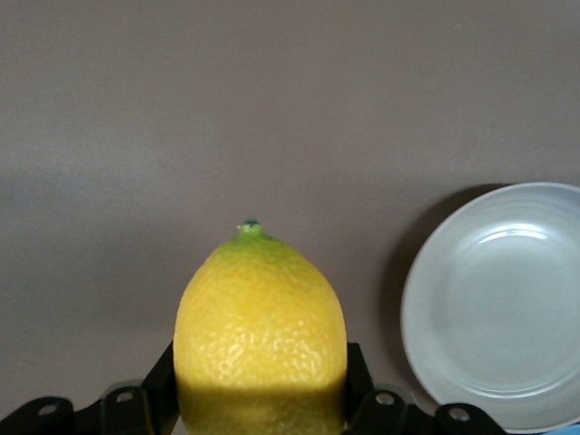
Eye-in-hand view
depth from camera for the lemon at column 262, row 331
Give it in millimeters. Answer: about 120 mm
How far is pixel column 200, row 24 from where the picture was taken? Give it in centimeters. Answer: about 29.4 cm
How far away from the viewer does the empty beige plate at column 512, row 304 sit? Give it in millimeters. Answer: about 312 mm
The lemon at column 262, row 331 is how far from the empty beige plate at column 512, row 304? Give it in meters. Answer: about 0.272 m
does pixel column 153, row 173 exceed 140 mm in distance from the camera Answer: yes
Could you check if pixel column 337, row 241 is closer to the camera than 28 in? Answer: yes
